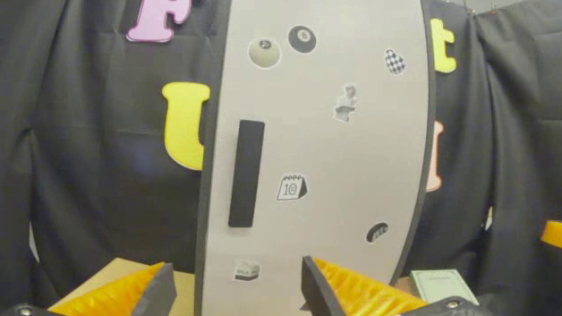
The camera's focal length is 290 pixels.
What's the range from the camera to the green notebook at column 444, row 285?
0.698 m

What's the range from the camera to the tall grey cabinet at column 329, row 135?
0.471 m

What's the range from the camera to the point at column 122, row 210?
0.884 m

What's the range from the camera to the point at column 361, row 108?
0.480 m

What's the range from the camera to the point at column 169, row 144?
0.883 m

What's the range from the camera to the point at column 195, row 79?
0.893 m

Nearer to camera: the point at column 438, row 5, or the point at column 403, row 4?
the point at column 403, row 4

